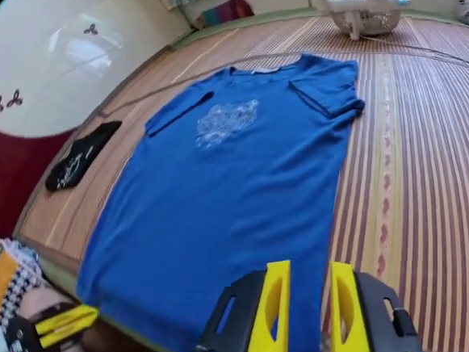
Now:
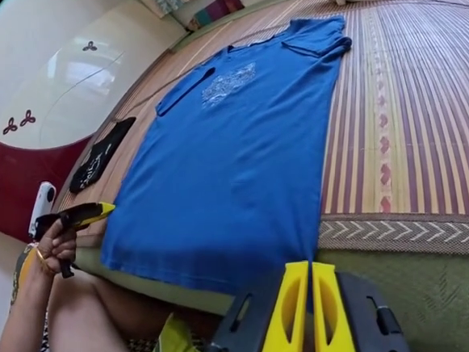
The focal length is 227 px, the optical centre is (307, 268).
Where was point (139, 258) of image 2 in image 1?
[120, 305]
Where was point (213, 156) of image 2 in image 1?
[206, 217]
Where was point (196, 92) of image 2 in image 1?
[191, 119]
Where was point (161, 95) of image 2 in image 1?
[153, 106]
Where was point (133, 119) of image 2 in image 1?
[119, 124]
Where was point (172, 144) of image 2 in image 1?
[160, 180]
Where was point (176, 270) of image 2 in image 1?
[163, 333]
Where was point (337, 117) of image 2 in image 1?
[340, 211]
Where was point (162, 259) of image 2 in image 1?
[148, 317]
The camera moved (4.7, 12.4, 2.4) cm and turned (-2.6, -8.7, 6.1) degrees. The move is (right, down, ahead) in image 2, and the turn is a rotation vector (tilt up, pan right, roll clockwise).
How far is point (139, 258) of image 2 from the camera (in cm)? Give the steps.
In image 1: (120, 305)
Lens distortion: too large to triangulate
Estimated depth ≈ 43.6 cm
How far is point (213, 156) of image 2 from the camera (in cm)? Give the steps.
In image 1: (206, 217)
Lens distortion: too large to triangulate
Estimated depth ≈ 39.7 cm
